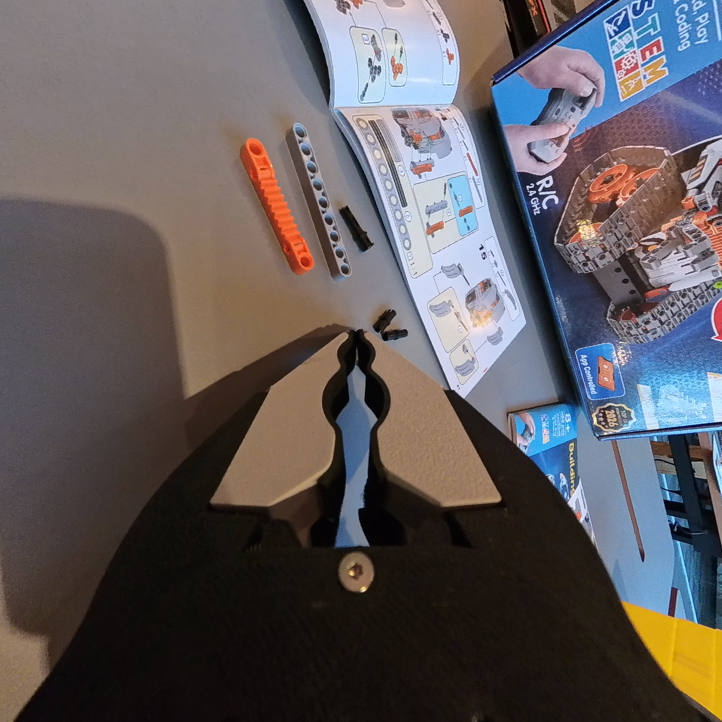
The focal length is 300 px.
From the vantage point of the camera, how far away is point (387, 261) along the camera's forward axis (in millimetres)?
176

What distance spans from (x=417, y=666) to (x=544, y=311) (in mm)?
327

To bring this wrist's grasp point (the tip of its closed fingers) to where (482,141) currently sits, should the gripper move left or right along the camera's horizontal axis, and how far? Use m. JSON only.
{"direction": "right", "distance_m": 0.104}

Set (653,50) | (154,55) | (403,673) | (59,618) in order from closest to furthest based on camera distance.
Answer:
(403,673) < (59,618) < (154,55) < (653,50)

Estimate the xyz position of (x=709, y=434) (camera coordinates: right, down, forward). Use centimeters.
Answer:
(146.3, 30.7, 127.2)

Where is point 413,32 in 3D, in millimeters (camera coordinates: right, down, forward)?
(31, -196, 180)

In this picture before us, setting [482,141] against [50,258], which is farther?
[482,141]

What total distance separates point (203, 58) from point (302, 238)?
78 mm

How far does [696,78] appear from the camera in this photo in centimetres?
18.5

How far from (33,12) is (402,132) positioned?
0.506 feet

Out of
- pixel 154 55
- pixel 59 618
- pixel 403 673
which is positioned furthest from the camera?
pixel 154 55

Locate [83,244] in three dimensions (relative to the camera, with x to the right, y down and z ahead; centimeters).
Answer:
(-8.7, -3.7, 9.5)

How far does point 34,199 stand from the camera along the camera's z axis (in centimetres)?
9.0

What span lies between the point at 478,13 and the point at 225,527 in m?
0.420

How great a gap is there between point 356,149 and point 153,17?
0.090m

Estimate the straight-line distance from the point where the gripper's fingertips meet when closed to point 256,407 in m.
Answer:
0.075

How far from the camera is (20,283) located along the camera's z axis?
8.6 cm

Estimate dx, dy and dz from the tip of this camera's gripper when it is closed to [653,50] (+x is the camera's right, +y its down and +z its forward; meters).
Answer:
(0.182, -0.179, 0.034)

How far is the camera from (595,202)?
225 millimetres

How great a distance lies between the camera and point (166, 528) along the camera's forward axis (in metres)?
0.060

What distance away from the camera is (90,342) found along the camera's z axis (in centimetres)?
9.4

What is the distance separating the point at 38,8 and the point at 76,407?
0.123 m

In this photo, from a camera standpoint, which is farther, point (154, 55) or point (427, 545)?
point (154, 55)

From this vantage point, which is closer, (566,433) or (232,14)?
(232,14)

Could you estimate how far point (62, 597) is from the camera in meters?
0.086

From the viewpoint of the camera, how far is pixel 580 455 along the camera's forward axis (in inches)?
12.74

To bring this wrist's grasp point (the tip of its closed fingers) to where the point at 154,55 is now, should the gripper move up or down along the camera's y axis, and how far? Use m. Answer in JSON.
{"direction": "up", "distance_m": 0.099}
